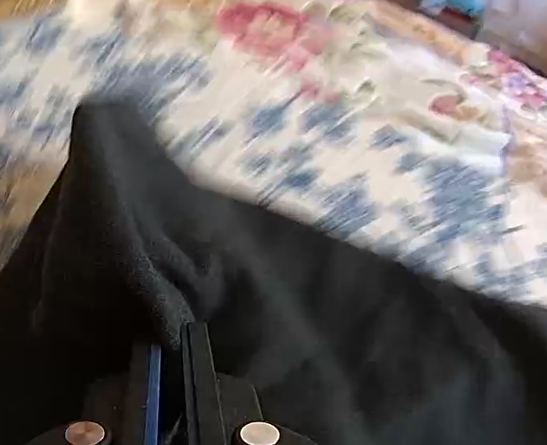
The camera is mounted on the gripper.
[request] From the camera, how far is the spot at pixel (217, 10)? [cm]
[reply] 102.7 centimeters.
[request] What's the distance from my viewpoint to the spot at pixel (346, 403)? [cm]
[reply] 19.0 centimeters.
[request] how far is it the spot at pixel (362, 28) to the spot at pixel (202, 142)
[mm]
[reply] 923 millimeters.
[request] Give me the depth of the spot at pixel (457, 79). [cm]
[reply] 103.5 centimeters.
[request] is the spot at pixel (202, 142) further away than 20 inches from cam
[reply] No.
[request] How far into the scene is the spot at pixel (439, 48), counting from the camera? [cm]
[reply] 111.5 centimeters.
